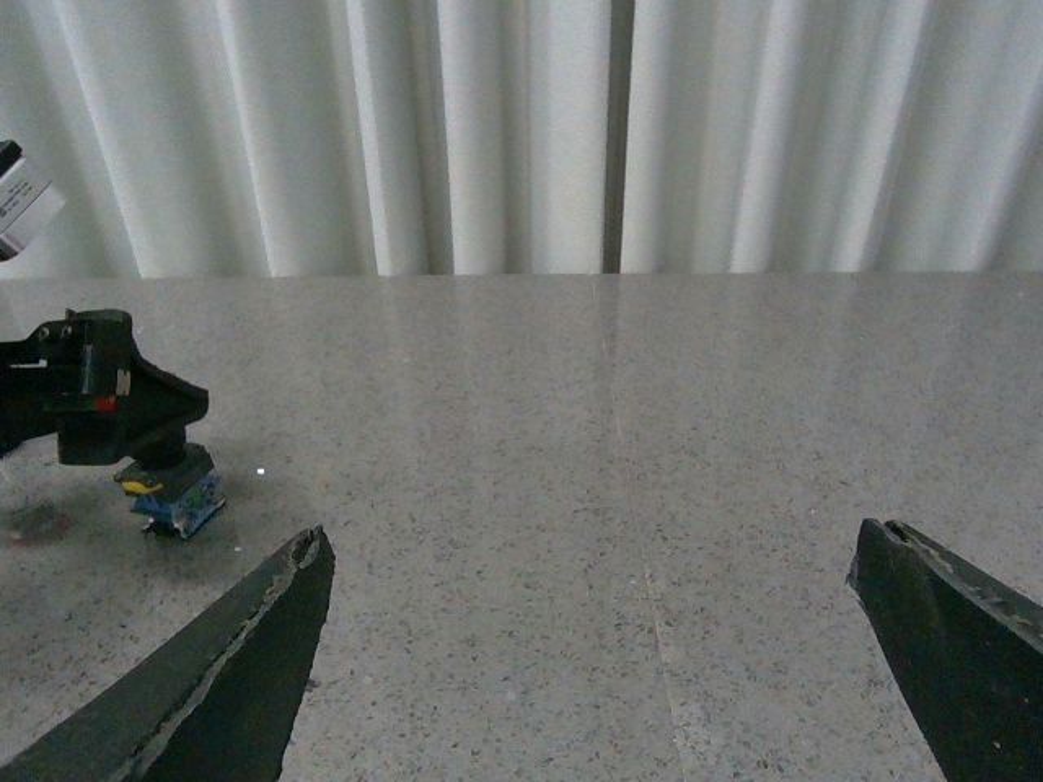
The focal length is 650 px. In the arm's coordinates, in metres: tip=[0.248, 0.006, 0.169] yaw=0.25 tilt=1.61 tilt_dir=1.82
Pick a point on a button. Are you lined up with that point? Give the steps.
Button: at (171, 497)
Where the gripper would land, going straight down: below the picture
Gap right in the picture: about -0.185 m
Gap up in the picture: about 0.181 m
Picture right, in the arm's axes = (cos(yaw), sin(yaw)) = (cos(0.25), sin(0.25)) = (0.969, 0.247)
Picture up, in the arm's axes = (-sin(yaw), cos(yaw)) = (-0.247, 0.969)
Move = gap right * picture right + gap up * picture up = -0.185 * (0.969, 0.247) + 0.181 * (-0.247, 0.969) = (-0.224, 0.130) m
Goal = tip + move = (0.248, 0.006) + (-0.224, 0.130) = (0.024, 0.136) m
Distance to move = sqrt((-0.224)^2 + 0.130^2) = 0.259 m
Lined up (within 0.02 m)? 0.259 >= 0.02, so no
